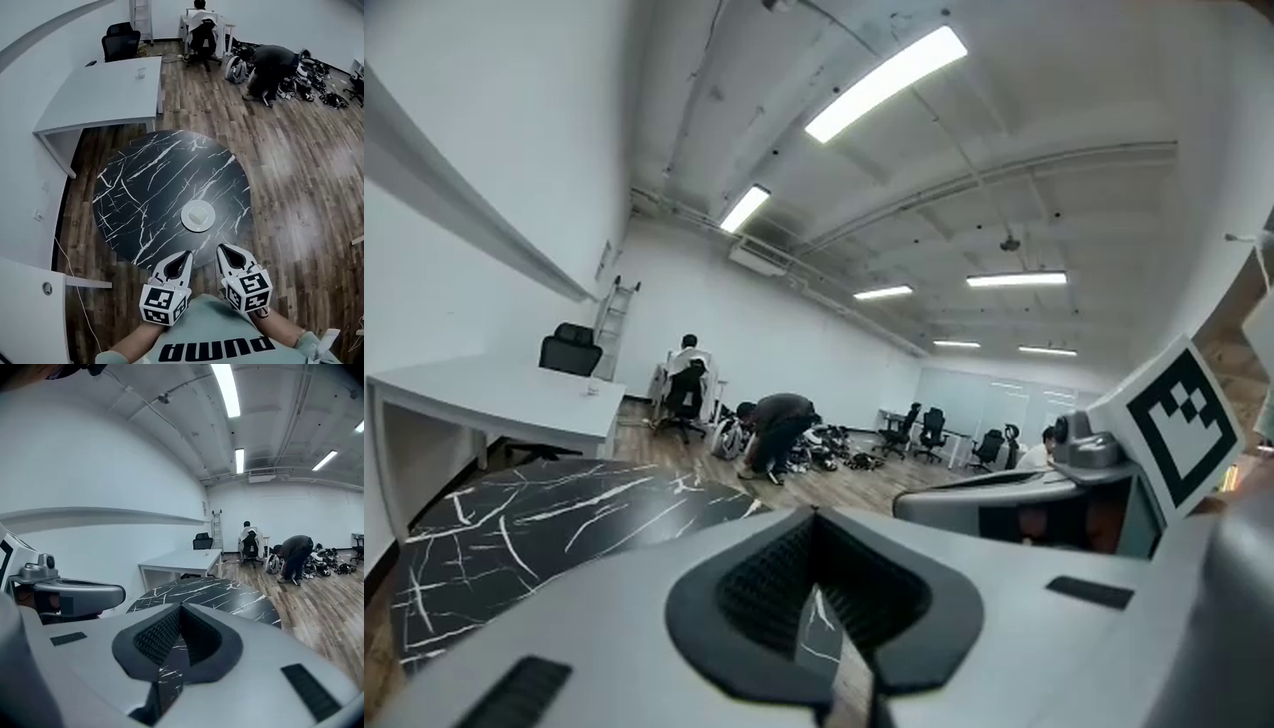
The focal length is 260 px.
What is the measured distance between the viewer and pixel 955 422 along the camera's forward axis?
5894 millimetres

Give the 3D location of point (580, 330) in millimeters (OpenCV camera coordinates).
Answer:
(-1997, -317, 1728)

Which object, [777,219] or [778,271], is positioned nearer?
[777,219]

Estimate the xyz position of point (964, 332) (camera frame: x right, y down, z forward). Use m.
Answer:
(3.811, -0.877, 6.399)

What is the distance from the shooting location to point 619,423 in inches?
106.00

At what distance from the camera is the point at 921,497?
0.137 m

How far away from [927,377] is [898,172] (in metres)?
5.174

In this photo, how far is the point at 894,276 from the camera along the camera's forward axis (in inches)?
202.62

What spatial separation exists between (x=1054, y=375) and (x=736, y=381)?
7052 mm

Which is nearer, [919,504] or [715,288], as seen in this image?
[919,504]

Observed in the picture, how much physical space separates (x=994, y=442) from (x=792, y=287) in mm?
5563

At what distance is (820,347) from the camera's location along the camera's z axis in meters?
5.633

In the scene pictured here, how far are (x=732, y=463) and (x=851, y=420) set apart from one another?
380.4 centimetres

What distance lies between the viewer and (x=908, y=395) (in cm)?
661.5

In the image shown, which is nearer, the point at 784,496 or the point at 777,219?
the point at 784,496

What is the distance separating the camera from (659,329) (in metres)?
3.900

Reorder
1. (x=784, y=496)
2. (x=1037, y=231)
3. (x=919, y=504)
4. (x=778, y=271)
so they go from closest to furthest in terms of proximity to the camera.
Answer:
(x=919, y=504)
(x=784, y=496)
(x=1037, y=231)
(x=778, y=271)

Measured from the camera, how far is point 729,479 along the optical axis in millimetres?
2237

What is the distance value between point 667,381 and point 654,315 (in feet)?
5.524

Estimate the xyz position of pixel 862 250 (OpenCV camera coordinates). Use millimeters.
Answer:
(788, -2071, 4573)

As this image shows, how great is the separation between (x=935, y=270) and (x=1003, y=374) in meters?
3.290

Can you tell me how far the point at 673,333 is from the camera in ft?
13.219

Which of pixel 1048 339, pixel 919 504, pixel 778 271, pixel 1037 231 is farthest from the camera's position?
pixel 1048 339
